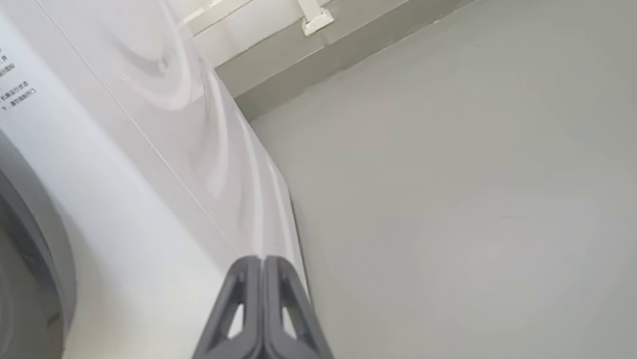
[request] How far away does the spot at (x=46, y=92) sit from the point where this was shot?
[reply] I'd estimate 337 mm.
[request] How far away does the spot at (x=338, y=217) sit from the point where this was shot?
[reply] I'd estimate 844 mm.
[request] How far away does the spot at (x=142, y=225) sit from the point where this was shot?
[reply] I'd estimate 408 mm.
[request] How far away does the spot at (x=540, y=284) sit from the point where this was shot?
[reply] I'd estimate 605 mm.
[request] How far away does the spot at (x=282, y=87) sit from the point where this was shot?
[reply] I'd estimate 1228 mm.
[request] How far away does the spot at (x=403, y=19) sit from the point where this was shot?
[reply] I'd estimate 1191 mm.
